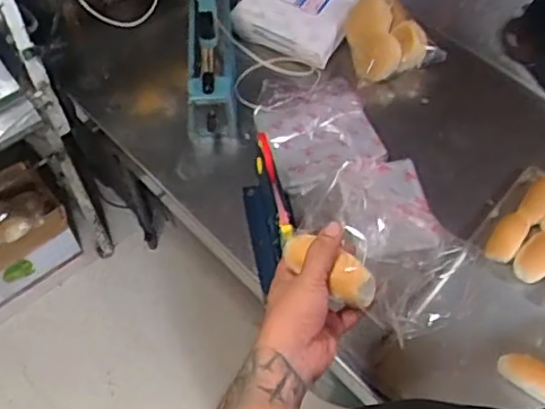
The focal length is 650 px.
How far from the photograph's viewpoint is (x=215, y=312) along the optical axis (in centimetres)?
164.7

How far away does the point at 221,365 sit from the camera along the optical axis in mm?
1597

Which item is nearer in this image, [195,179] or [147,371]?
[195,179]

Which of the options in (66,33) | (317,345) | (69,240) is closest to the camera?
(317,345)

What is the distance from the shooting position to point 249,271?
93.0 centimetres

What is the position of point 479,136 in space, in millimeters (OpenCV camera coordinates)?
(331, -109, 1038)

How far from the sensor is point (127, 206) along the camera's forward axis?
1.580 m

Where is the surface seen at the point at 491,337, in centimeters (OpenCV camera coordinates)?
(28.6, 17.4, 84.6)

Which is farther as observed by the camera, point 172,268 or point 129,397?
point 172,268

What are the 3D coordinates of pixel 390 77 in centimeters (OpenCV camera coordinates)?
(19.7, -21.2, 108.3)

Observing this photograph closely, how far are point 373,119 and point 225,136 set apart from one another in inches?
9.55

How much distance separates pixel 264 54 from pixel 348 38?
157mm

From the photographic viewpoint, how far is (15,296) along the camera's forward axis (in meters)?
1.612

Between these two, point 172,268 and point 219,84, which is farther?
point 172,268

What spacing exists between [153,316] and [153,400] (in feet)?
0.685

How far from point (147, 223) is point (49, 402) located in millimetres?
486

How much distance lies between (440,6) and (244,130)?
463 mm

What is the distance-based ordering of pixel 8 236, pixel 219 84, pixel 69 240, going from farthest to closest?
pixel 69 240, pixel 8 236, pixel 219 84

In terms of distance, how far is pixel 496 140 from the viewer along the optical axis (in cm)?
103.0

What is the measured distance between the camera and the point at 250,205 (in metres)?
0.977

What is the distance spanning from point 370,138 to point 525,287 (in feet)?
1.052

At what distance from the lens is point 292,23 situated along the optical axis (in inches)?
43.17

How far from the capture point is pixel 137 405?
1.519 meters
